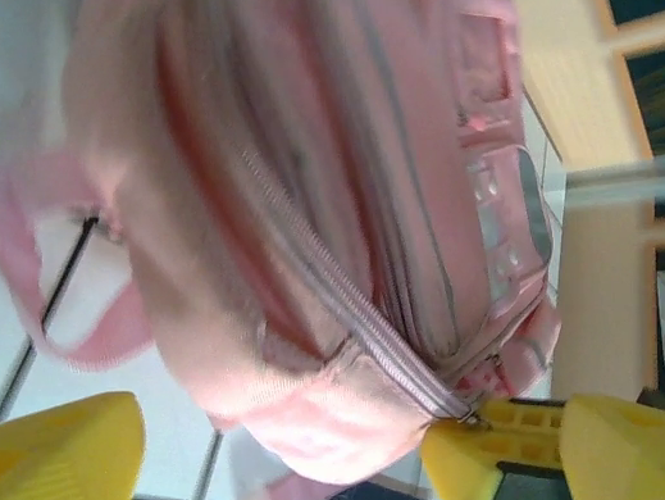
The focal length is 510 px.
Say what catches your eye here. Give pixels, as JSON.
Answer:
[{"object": "student bag", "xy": [318, 181]}]

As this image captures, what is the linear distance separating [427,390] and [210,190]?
4.17 inches

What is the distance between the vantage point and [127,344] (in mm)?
220

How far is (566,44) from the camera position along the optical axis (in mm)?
571

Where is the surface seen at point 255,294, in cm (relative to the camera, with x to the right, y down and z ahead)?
(-2.4, 1.4, 16.1)

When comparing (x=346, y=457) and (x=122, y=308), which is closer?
(x=346, y=457)

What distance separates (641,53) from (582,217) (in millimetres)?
278

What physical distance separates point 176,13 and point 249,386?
0.122m

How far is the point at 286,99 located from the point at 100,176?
76 mm

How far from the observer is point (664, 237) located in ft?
2.282

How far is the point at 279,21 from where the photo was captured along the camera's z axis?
205 mm

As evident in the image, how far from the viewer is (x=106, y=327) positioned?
0.701ft

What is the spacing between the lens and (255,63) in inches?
7.36

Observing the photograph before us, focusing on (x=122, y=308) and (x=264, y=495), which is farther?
(x=264, y=495)

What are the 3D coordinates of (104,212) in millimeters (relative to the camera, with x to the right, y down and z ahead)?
(-96, -16, 214)

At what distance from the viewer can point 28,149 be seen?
19.4 centimetres

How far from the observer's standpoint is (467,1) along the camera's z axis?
1.239 feet

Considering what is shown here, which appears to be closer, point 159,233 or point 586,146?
point 159,233
